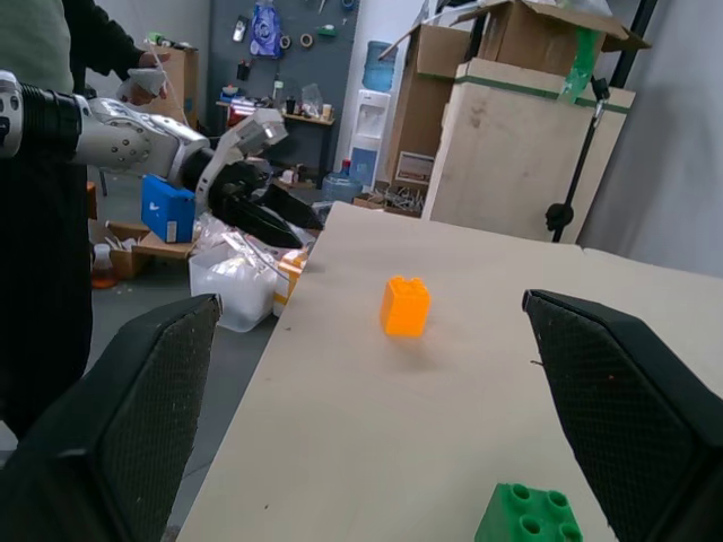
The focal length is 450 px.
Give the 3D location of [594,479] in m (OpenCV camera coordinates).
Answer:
(0.042, 0.037, 0.077)

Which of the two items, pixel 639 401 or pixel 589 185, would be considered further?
pixel 589 185

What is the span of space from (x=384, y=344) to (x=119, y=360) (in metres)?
0.31

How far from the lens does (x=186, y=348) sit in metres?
0.08

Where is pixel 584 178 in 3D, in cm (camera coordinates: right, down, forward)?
(61.6, -24.2, 118.2)

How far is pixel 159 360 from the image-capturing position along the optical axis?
0.07 metres

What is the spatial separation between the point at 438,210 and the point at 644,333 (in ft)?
4.12

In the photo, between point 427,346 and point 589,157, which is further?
point 589,157

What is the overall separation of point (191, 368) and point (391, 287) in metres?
0.30

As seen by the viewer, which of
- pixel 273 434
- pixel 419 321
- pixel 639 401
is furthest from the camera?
pixel 419 321

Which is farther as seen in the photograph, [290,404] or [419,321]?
[419,321]

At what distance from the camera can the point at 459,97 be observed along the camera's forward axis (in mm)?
1192

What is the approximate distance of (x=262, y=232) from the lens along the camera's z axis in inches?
16.73

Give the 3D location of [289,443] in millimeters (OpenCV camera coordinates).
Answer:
(-37, 101, 258)

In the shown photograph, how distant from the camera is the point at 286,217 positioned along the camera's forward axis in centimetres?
48.2

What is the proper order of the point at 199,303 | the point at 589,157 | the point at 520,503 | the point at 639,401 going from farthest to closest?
the point at 589,157, the point at 520,503, the point at 199,303, the point at 639,401

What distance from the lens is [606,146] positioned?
1.15 meters

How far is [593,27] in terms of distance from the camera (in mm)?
1004

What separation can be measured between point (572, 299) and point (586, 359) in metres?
0.01

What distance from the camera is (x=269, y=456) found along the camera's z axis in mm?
246

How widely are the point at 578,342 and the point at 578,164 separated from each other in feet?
4.00

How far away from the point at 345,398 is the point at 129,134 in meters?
0.31

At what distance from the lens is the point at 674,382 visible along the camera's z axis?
6.4 cm
